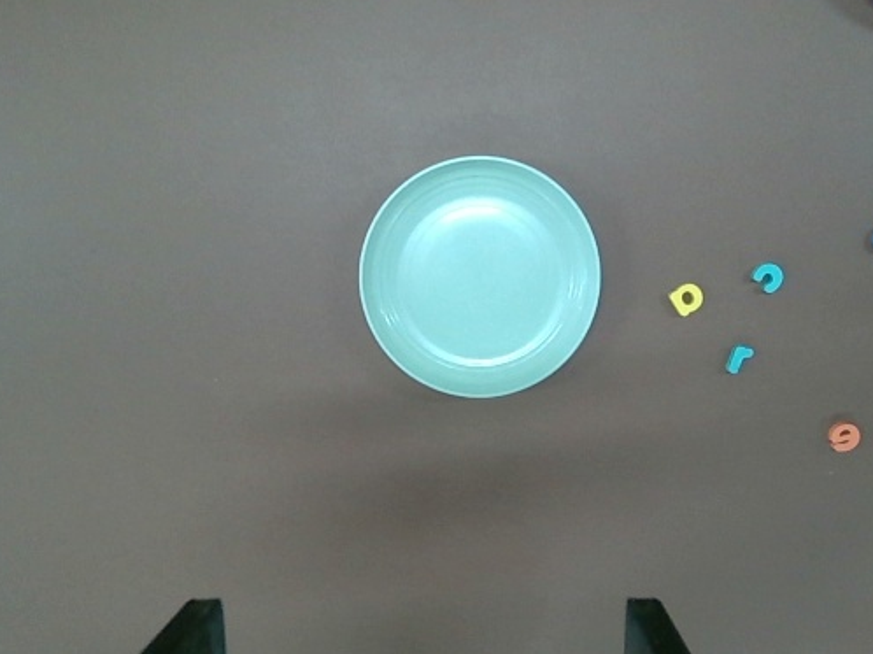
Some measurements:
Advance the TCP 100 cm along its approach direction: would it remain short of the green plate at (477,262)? No.
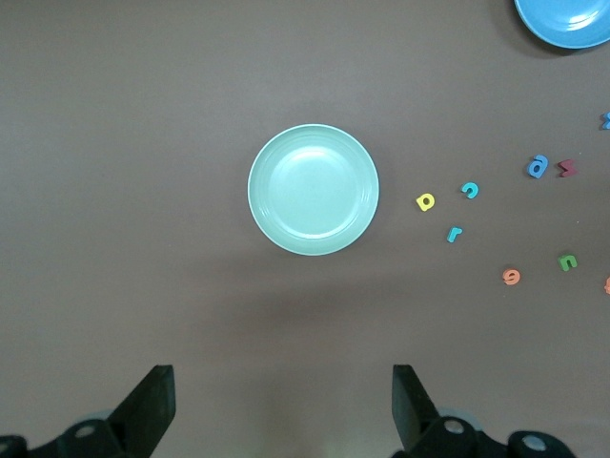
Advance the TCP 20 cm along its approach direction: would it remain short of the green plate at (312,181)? Yes.
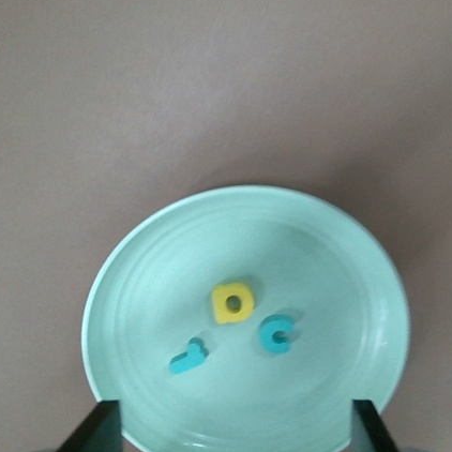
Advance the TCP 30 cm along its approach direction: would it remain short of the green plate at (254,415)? No.
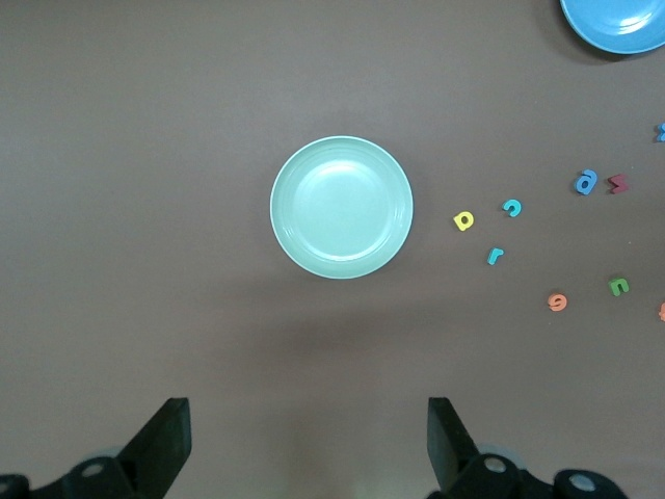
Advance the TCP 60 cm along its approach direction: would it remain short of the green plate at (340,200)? No.
